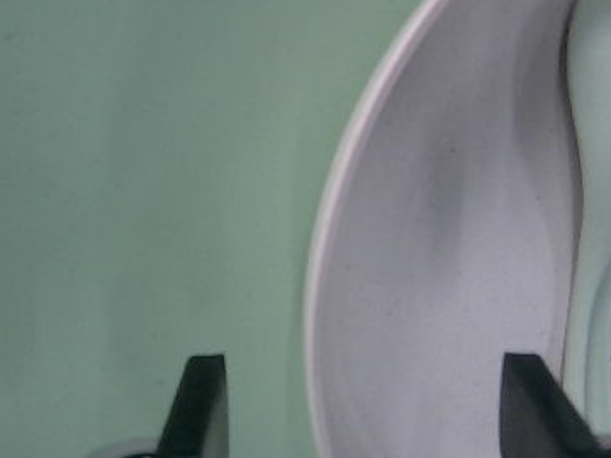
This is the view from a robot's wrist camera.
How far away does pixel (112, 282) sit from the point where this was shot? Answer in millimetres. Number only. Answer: 163
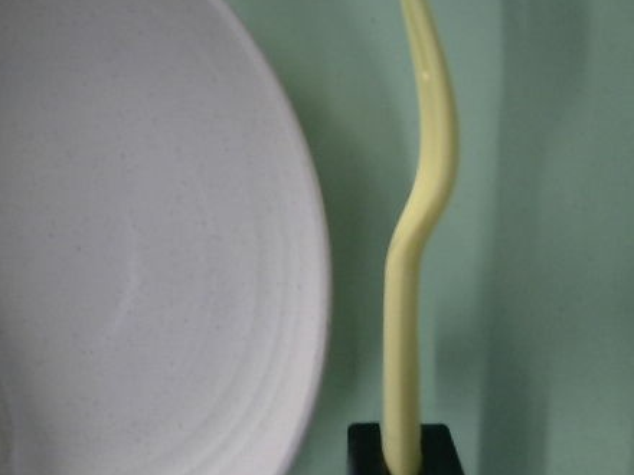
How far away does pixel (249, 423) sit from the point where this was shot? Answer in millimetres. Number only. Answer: 178
